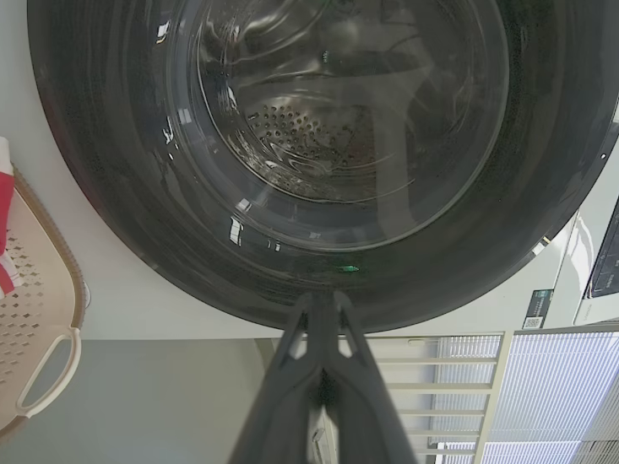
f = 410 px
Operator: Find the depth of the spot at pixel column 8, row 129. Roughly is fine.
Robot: Depth: 0.44 m.
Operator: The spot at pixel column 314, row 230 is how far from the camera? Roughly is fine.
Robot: That's 0.47 m.
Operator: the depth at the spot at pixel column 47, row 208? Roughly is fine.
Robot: Close to 0.46 m.
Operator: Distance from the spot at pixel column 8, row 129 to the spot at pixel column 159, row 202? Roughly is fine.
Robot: It comes to 0.18 m.
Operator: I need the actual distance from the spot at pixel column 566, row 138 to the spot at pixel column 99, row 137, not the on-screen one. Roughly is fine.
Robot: 0.41 m or so.
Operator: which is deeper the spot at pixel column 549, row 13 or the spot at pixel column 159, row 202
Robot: the spot at pixel column 159, row 202
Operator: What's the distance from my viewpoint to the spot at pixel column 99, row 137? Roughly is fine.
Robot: About 0.39 m.
